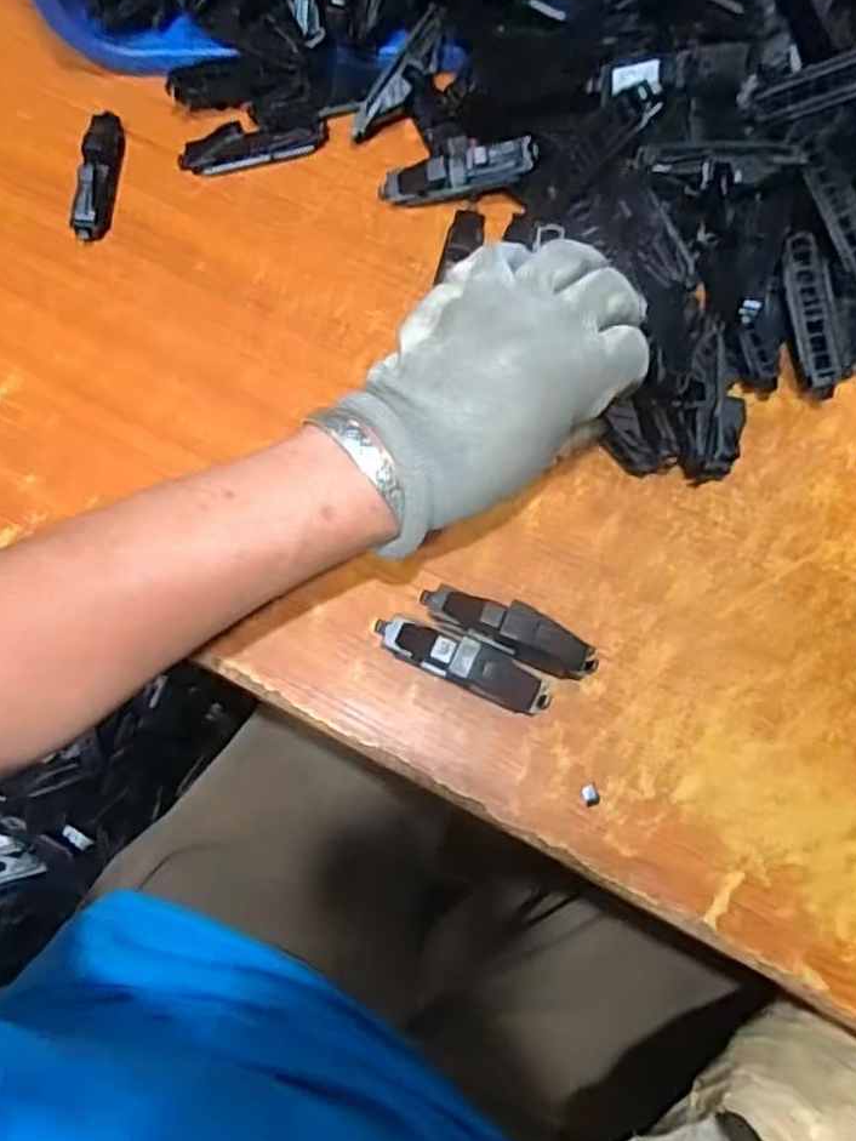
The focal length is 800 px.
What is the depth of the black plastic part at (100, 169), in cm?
43.0
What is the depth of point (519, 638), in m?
0.349
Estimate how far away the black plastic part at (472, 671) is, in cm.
35.9
